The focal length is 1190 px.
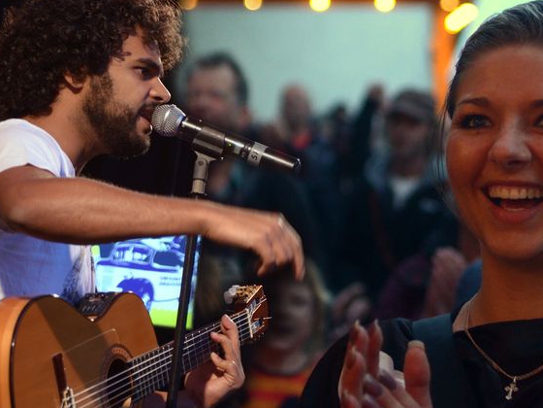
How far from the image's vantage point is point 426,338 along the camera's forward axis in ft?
7.97

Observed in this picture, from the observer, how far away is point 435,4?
46.6ft

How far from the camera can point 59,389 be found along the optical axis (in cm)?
266

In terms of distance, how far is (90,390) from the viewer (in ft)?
9.12

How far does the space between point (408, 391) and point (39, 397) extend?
0.90m

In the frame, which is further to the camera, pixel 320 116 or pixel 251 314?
pixel 320 116

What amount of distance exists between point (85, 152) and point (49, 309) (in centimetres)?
39

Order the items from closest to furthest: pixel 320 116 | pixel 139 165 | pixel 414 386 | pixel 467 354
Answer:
pixel 414 386, pixel 467 354, pixel 139 165, pixel 320 116

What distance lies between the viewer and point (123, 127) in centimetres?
277

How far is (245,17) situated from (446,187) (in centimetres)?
1971

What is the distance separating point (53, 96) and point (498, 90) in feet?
3.54

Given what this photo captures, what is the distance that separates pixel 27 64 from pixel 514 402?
4.62ft

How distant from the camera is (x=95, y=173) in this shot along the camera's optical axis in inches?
145

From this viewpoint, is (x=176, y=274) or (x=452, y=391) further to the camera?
(x=176, y=274)

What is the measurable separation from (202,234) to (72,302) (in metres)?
0.69

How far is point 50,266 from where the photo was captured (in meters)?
2.81

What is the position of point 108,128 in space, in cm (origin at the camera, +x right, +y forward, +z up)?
(-38, 278, 17)

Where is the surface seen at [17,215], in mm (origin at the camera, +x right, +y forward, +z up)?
(-493, 2349, -22)

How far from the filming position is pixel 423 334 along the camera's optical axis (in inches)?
96.3

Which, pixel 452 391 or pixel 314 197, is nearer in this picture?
pixel 452 391

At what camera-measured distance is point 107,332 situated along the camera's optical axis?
9.46 feet

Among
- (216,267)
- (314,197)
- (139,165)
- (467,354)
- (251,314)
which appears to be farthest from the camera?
(314,197)

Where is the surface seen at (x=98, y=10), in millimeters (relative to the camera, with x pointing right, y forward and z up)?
(-411, 2864, 461)
